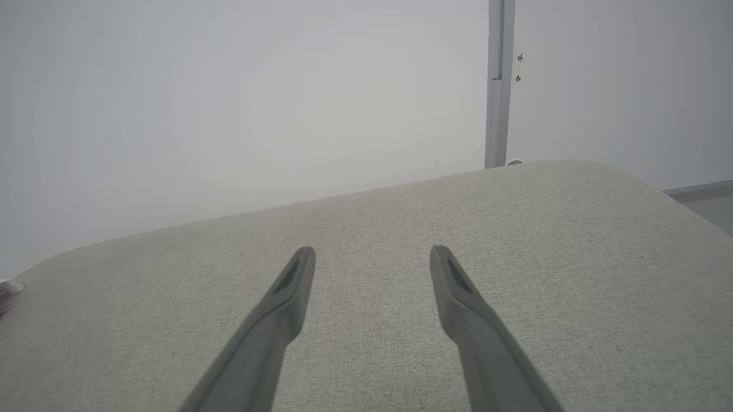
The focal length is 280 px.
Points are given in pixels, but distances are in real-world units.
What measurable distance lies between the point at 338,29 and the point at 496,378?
1.753ft

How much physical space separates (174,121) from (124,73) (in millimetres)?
110

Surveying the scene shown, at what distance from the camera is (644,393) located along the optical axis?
0.552 ft

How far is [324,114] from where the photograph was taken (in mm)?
546

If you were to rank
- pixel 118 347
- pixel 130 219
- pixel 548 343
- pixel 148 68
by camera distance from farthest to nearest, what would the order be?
pixel 130 219, pixel 148 68, pixel 118 347, pixel 548 343

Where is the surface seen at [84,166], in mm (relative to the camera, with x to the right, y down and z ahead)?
(-601, -85, 581)

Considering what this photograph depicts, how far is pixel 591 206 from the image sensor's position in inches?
12.72

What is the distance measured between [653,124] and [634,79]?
0.129 metres

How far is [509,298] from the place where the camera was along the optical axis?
24.0 cm

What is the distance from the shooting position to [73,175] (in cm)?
59.2

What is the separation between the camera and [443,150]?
0.596m

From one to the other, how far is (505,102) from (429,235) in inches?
15.48

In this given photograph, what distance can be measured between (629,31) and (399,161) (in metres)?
0.490

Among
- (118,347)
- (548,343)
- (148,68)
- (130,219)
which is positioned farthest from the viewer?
(130,219)

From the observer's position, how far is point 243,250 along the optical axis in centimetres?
36.6

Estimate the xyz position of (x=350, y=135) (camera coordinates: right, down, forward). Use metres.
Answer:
(-0.030, -0.140, 0.570)

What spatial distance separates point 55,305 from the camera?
368 millimetres

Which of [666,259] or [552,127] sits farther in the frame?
[552,127]

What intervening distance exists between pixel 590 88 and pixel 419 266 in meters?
0.564

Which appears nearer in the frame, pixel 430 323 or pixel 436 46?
pixel 430 323

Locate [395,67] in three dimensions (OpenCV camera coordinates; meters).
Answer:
(0.056, -0.249, 0.506)

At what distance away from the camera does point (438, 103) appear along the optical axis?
54.4cm
